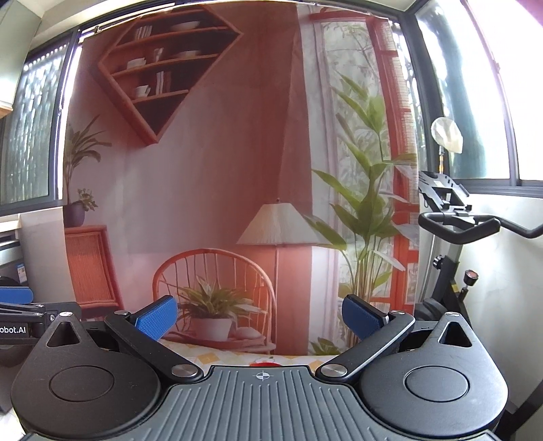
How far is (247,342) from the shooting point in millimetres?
844

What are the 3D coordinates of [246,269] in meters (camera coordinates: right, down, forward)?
(-0.043, 0.101, 0.788)

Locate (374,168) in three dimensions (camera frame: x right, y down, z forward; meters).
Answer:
(0.370, -0.222, 0.739)

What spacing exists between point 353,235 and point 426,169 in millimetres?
816

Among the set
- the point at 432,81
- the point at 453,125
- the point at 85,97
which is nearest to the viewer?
the point at 85,97

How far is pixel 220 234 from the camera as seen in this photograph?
0.762 meters

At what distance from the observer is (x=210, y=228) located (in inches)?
29.87

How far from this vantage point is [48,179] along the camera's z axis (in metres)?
1.099

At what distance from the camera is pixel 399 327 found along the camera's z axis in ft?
0.243

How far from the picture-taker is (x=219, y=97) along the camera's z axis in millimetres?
690

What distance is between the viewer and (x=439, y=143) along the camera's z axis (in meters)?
1.015

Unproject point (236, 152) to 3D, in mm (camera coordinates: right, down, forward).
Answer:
(-70, -251, 724)

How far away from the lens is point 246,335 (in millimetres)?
844

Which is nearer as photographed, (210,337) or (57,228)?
(210,337)

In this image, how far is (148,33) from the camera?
24.87 inches

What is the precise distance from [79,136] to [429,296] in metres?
1.550

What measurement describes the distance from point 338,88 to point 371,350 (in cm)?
84.9

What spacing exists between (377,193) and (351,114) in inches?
10.63

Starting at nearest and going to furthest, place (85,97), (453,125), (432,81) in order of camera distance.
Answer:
(85,97), (453,125), (432,81)

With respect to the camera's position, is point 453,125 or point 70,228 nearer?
point 70,228

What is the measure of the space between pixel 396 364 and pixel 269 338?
85.2cm

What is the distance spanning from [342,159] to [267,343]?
669 millimetres

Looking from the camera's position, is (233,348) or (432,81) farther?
(432,81)
